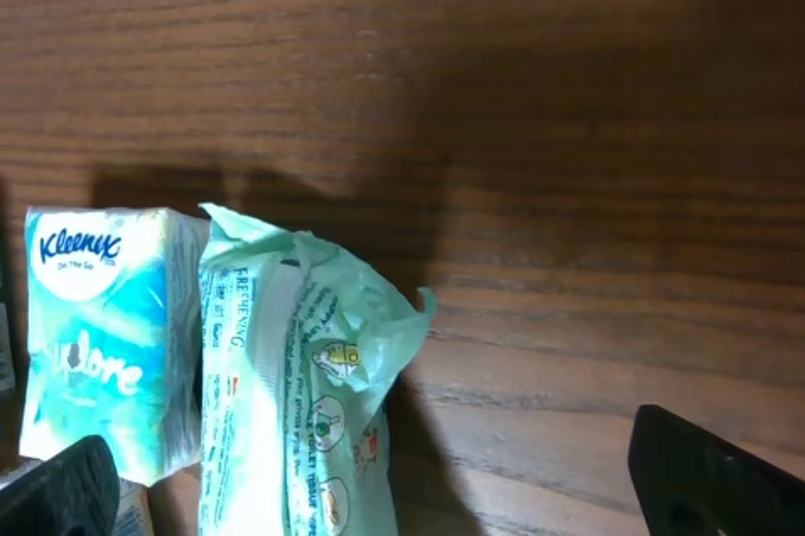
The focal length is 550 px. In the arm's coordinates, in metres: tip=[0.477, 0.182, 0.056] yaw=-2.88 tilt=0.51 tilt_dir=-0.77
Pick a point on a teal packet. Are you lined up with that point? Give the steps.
Teal packet: pixel (314, 329)
Where the gripper would land: (417, 393)
Error right in the picture: about -0.016 m
Error up in the picture: about 0.022 m
Picture right, in the arm's axes = (cos(yaw), sin(yaw)) = (cos(-2.88), sin(-2.88)) = (-0.966, -0.259)
Picture up, in the arm's axes = (-sin(yaw), cos(yaw)) = (0.259, -0.966)
Move = error right * picture right + error up * picture up = -0.016 * (-0.966, -0.259) + 0.022 * (0.259, -0.966) = (0.021, -0.017) m
Target = tip + move = (0.477, 0.182) + (0.021, -0.017) = (0.498, 0.165) m
Distance to move = sqrt(0.021^2 + (-0.017)^2) = 0.027 m
Lined up (within 0.02 m)? 0.027 >= 0.02, so no
